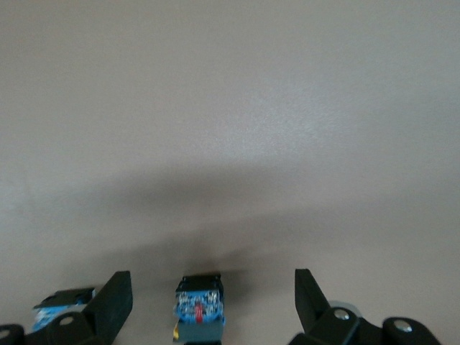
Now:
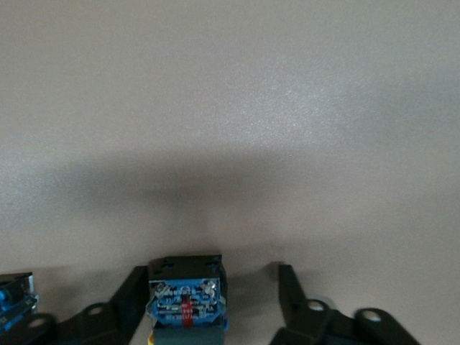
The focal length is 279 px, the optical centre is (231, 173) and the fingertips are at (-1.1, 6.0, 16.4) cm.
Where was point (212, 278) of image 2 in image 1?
[214, 290]
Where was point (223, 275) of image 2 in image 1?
[221, 288]
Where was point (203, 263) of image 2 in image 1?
[208, 280]
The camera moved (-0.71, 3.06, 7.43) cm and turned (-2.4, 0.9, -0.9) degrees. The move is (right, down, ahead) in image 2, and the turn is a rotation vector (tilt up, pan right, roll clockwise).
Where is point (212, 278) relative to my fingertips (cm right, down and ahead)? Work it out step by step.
Same point in image 1: (214, 290)
Lens distortion: small
Corrected for the turn = (214, 290) rotated by (2.4, -0.9, 0.9) degrees = (208, 276)
Parallax in x = 208 − 212 = -4 px, too small to triangulate
Depth ≈ 13.1 cm
Right of the camera = (x − centre x) × depth / focal length = (212 − 231) × 13.1 / 279 = -0.9 cm
Down from the camera = (y − centre y) × depth / focal length = (278 − 173) × 13.1 / 279 = 4.9 cm
Offset = (right, down, depth) − fingertips = (-0.9, 4.9, 13.1) − (-1.1, 6.0, 16.4) = (0.2, -1.1, -3.3) cm
Between the fingers? maybe
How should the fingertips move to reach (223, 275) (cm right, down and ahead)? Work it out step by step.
Same point in image 1: (221, 288)
Lens distortion: small
Corrected for the turn = (221, 288) rotated by (2.4, -0.9, 0.9) degrees = (215, 274)
Parallax in x = 215 − 223 = -8 px, too small to triangulate
Depth ≈ 14.4 cm
Right of the camera = (x − centre x) × depth / focal length = (223 − 231) × 14.4 / 279 = -0.4 cm
Down from the camera = (y − centre y) × depth / focal length = (275 − 173) × 14.4 / 279 = 5.3 cm
Offset = (right, down, depth) − fingertips = (-0.4, 5.3, 14.4) − (-1.1, 6.0, 16.4) = (0.7, -0.7, -2.0) cm
Between the fingers? yes
